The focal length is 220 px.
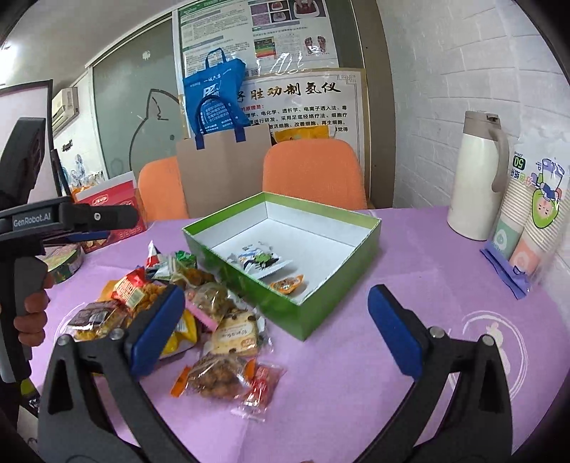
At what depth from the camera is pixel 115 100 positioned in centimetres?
102.8

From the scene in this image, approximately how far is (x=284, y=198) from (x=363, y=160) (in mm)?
754

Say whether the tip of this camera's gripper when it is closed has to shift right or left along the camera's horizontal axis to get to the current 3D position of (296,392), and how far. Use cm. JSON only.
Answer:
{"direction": "right", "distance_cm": 2.0}

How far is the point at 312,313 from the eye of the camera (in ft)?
0.707

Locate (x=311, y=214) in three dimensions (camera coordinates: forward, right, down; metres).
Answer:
(0.416, 0.070, -0.017)

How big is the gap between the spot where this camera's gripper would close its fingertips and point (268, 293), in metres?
0.099

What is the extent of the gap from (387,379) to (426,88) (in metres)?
0.819

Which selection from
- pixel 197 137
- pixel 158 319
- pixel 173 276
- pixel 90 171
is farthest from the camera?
pixel 90 171

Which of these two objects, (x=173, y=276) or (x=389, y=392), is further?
(x=173, y=276)

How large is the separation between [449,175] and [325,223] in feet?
1.551

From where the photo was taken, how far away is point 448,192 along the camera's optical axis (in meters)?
0.515

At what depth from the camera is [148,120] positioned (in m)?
1.090

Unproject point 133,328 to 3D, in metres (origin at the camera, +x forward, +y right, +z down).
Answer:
(0.066, -0.056, 0.041)

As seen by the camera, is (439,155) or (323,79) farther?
(323,79)

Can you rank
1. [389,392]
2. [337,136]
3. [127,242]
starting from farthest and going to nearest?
1. [337,136]
2. [127,242]
3. [389,392]

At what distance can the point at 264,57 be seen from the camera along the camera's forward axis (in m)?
0.830

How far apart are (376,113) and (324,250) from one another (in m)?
0.856

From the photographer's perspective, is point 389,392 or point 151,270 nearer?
point 389,392

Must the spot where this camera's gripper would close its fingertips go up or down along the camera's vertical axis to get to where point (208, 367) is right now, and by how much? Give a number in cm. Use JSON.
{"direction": "down", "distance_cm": 9.5}

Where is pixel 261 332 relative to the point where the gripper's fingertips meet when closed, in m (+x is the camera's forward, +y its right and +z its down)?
(0.095, -0.016, 0.085)

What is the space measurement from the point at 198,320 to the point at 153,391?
0.112m

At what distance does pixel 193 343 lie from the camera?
218 mm

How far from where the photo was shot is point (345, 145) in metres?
0.716

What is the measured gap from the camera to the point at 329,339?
220mm

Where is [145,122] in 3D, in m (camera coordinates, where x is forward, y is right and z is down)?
(1.096, -0.816, -0.638)

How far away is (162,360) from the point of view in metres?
0.204

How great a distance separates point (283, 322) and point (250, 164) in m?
0.722
